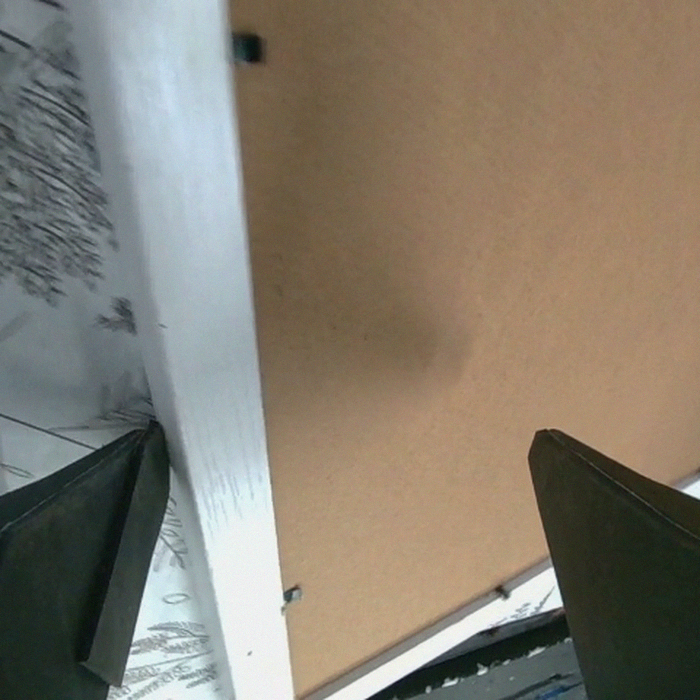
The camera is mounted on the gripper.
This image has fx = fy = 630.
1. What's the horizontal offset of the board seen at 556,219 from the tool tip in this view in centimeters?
5.5 cm to the right
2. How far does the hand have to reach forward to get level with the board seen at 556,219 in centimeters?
5.6 cm
